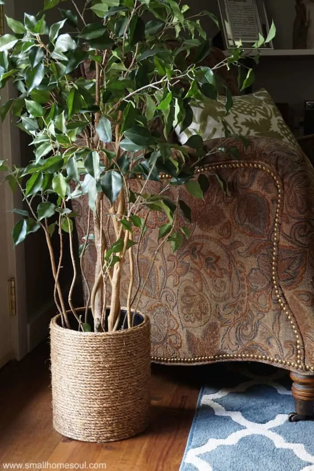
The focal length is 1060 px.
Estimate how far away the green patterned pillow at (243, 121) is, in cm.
291.3
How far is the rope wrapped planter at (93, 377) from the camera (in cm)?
246.6
